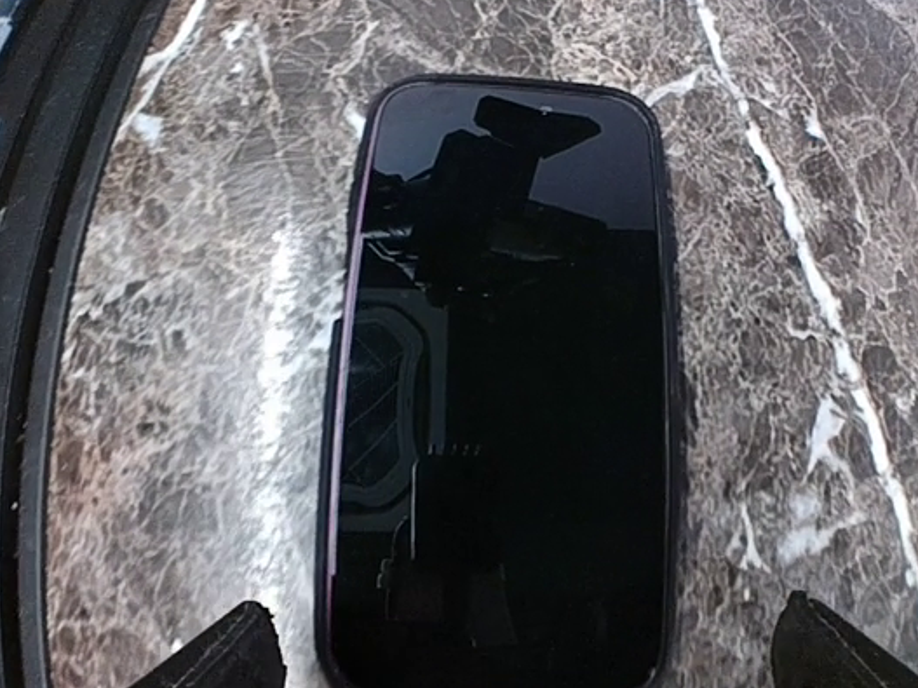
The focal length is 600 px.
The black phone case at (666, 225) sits 9.9 cm from the gripper's fingertips.
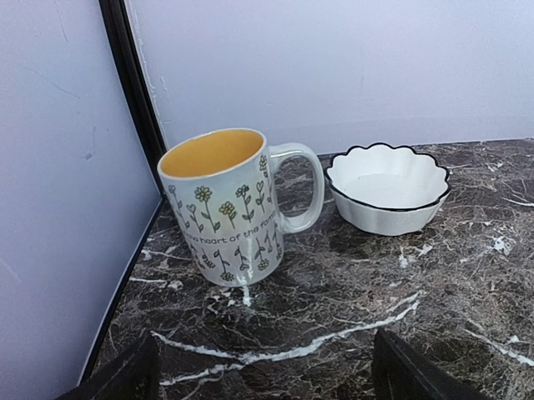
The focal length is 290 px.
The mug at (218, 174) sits 11.9 cm from the gripper's fingertips.
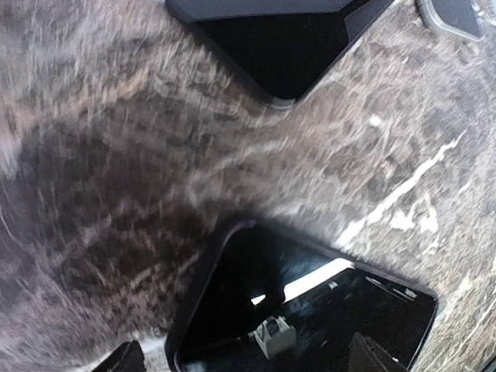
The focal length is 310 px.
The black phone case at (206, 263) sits 4.1 cm from the gripper's fingertips.
